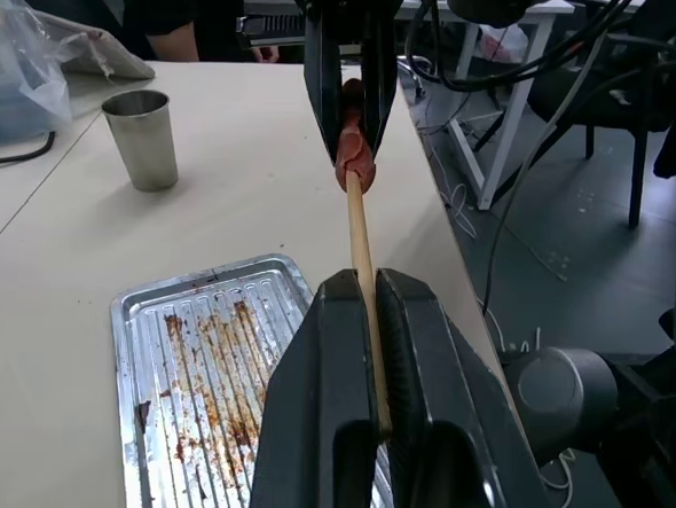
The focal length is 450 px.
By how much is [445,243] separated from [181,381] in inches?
9.78

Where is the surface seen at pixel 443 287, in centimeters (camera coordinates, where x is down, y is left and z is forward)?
(2.7, -8.5, 36.9)

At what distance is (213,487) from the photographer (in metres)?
0.240

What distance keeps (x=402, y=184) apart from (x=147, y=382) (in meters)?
0.310

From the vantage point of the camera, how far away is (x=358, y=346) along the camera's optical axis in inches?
2.67

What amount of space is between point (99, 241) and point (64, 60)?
347 millimetres

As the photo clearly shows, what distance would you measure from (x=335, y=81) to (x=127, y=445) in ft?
0.747

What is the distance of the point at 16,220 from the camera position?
0.413 meters

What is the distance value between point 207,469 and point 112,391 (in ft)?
0.281

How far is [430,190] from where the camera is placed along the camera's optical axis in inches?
18.44

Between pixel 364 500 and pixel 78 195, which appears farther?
pixel 78 195

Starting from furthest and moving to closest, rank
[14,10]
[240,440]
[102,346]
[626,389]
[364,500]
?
[14,10]
[626,389]
[102,346]
[240,440]
[364,500]

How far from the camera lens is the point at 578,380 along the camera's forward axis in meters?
0.386

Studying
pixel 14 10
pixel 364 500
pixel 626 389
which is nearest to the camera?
pixel 364 500

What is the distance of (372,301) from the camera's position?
0.091 m

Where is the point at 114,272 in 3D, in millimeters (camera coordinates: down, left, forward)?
(15, 184, 364)

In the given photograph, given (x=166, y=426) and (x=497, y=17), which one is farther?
(x=497, y=17)

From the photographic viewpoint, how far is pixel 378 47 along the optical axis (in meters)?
0.186

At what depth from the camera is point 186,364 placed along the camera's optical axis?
0.297 metres

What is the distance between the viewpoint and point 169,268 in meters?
0.369

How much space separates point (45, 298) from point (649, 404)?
1.554 ft

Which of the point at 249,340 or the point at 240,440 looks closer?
the point at 240,440

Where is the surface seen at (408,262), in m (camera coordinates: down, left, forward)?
(0.007, -0.059, 0.387)
